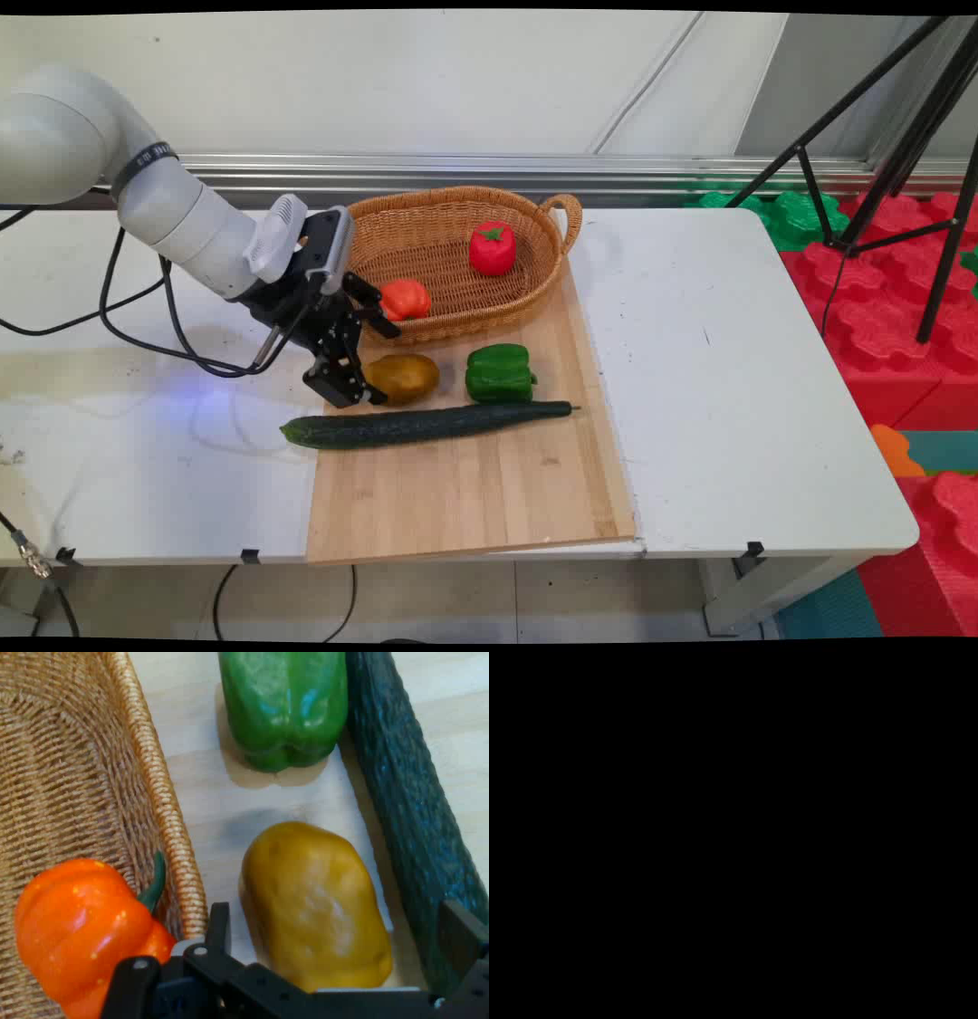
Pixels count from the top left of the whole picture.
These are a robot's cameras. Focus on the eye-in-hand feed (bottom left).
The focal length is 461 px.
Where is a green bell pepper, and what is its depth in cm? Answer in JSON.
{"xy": [283, 706], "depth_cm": 23.1}
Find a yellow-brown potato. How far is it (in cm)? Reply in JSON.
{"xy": [314, 912], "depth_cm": 20.1}
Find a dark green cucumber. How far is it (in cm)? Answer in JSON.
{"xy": [414, 804], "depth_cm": 22.6}
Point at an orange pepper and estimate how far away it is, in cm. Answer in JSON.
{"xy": [84, 935], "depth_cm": 17.9}
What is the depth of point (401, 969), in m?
0.240
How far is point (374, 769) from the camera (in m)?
0.244
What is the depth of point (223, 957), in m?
0.125
